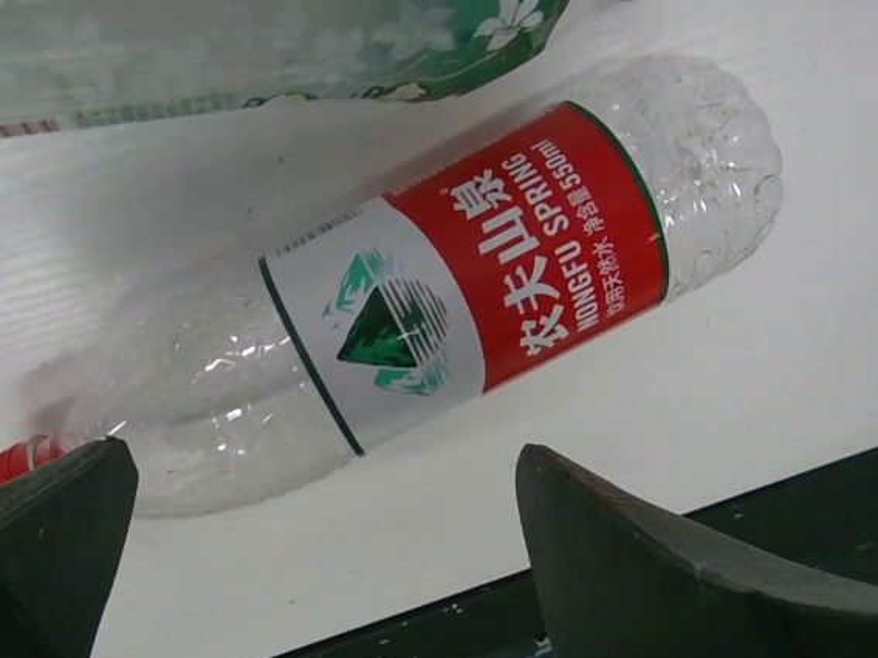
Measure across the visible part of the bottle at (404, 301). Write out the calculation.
Physical size ~ 5.6 cm
Edges: (358, 208), (456, 405)
Apparent size = sqrt((456 - 358)**2 + (405 - 208)**2) = 220 px
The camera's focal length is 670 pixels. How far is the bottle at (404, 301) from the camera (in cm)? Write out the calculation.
Distance from the camera = focal length * physical size / apparent size = 670 * 5.6 / 220 = 17.1 cm
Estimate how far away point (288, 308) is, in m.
0.163
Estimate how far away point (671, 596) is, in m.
0.078
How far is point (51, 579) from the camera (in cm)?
10.9
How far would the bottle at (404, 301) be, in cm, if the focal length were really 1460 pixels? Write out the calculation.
Distance from the camera = focal length * physical size / apparent size = 1460 * 5.6 / 220 = 37.2 cm
